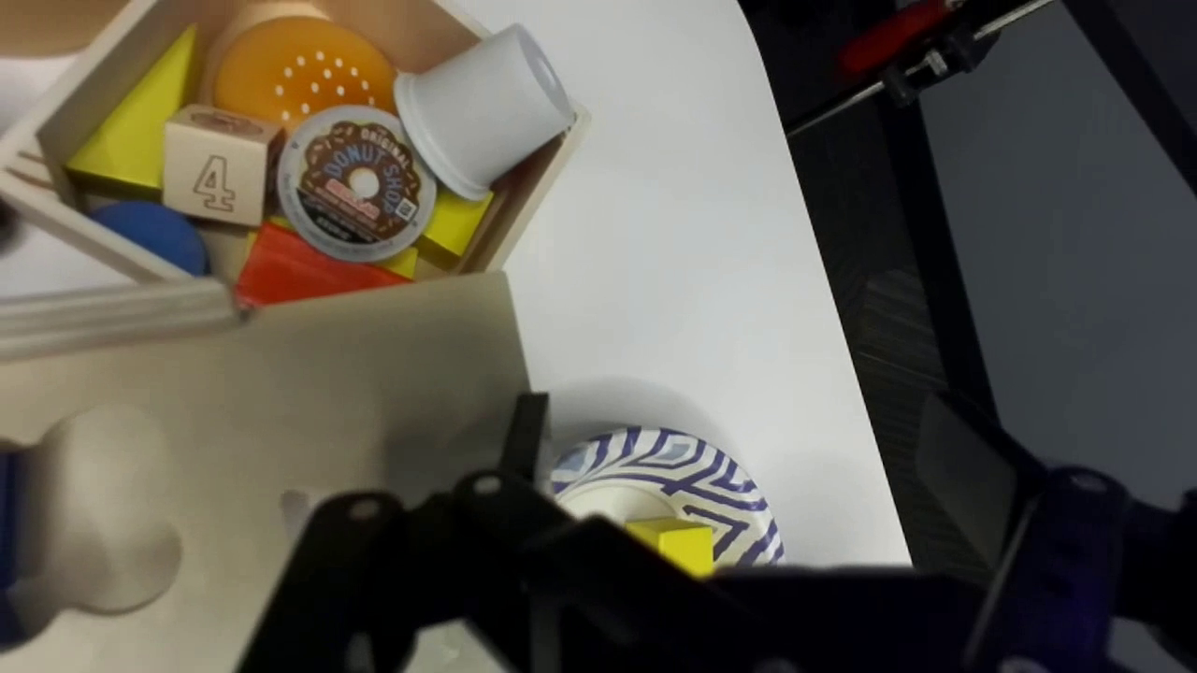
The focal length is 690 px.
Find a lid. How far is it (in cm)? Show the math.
Pixel: (355, 178)
Edge pixels: (313, 117), (394, 255)
Size in pixels = sqrt((394 - 313)^2 + (255 - 117)^2) = 160 px
Physical size ≈ 4.8 cm
Depth = focal length * physical size / size in pixels = 690 * 4.8 / 160 = 20.7 cm
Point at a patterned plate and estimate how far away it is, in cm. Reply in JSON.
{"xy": [646, 473], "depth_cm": 31.4}
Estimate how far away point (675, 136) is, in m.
0.357
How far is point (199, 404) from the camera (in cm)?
13.4
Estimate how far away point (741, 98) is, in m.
0.379
